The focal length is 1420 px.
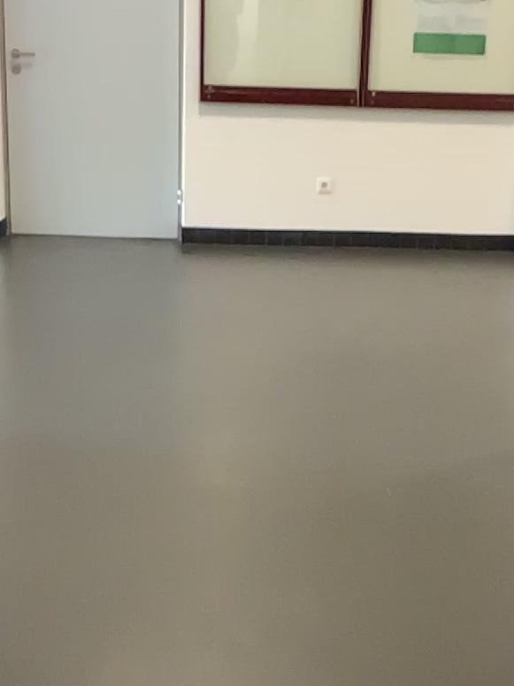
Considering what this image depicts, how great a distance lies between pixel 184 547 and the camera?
367 centimetres

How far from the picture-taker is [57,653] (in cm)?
307

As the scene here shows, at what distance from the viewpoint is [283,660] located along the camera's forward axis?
121 inches

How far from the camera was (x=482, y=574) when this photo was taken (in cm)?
358

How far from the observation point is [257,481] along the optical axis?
13.7 feet
